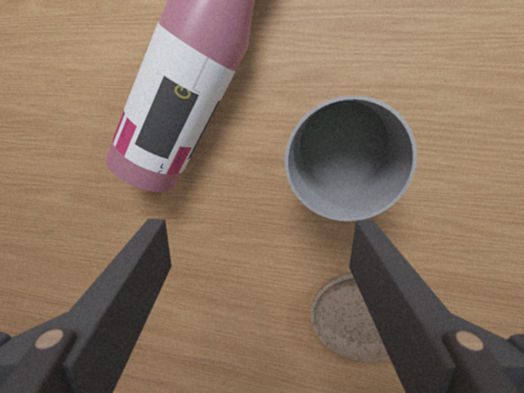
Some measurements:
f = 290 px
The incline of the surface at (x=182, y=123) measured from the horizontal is 46 degrees.
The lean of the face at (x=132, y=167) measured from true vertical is 80 degrees.
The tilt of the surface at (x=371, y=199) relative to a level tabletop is 90 degrees.
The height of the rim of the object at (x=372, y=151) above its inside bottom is 6cm.
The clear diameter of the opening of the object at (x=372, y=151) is 6cm.
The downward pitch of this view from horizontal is 68 degrees.
